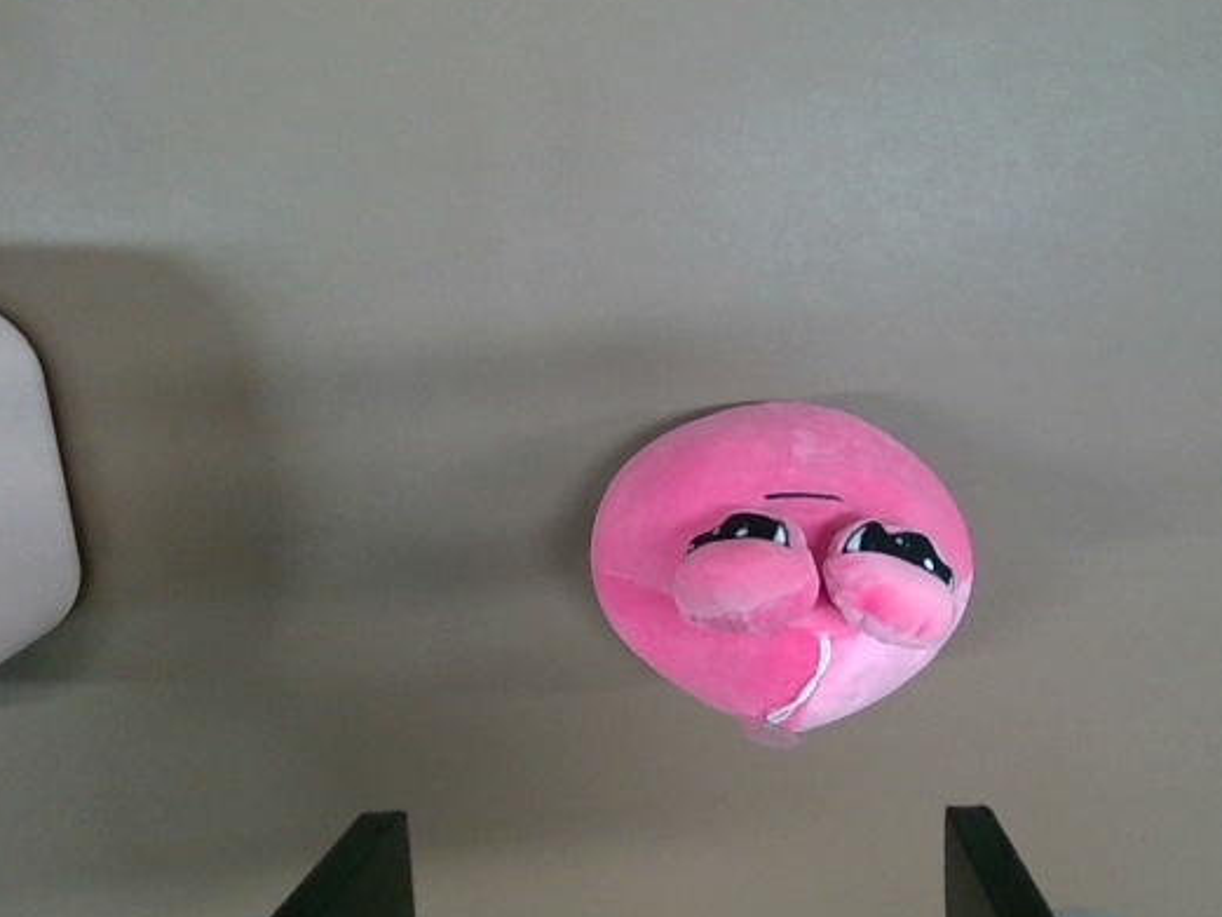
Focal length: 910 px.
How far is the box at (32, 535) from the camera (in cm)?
47.9
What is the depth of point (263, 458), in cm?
50.5
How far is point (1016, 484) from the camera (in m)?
0.509
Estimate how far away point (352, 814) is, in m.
0.564
